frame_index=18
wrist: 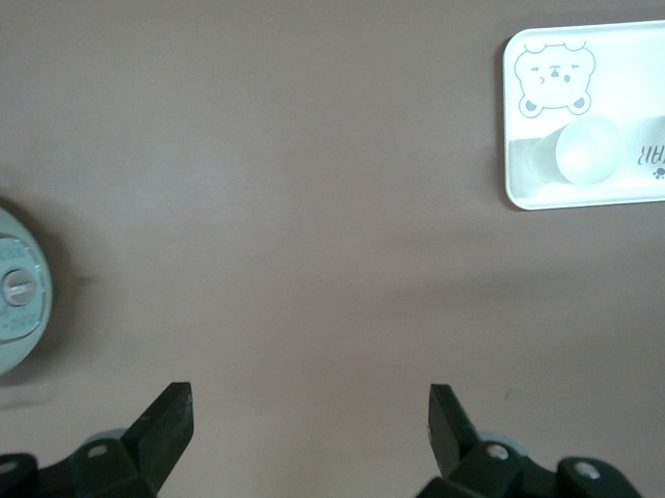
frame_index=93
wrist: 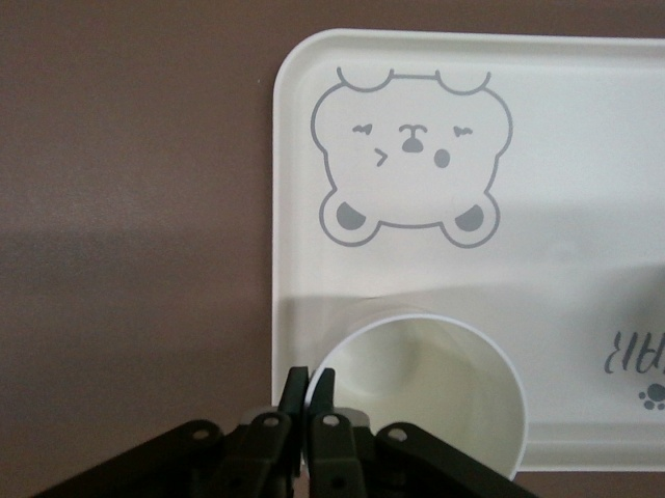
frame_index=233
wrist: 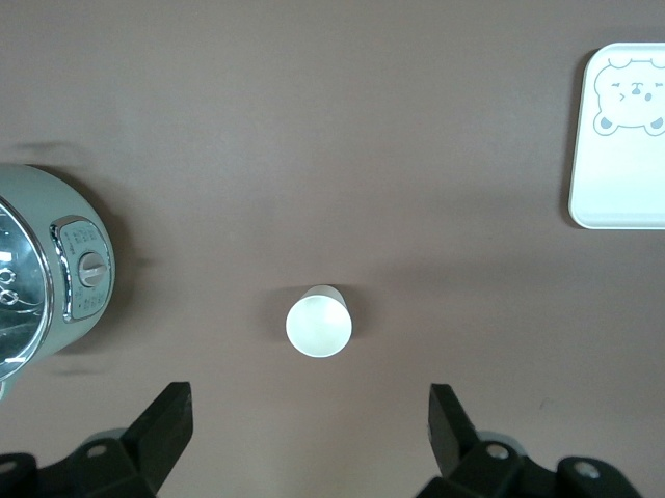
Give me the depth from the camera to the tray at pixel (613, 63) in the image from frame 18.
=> 50.4 cm
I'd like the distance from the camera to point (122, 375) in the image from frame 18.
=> 54.6 cm
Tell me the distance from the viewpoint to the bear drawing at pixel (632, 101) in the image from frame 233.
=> 49.0 cm
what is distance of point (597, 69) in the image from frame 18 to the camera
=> 50.5 cm
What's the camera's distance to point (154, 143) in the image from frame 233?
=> 51.5 cm
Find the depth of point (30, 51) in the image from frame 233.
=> 49.6 cm
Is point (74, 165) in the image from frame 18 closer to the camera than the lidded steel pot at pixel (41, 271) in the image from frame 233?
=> no
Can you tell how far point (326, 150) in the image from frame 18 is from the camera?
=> 51.3 cm
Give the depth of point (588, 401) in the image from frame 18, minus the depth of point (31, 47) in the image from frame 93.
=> 36.2 cm
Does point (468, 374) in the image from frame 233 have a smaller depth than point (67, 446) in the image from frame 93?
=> no
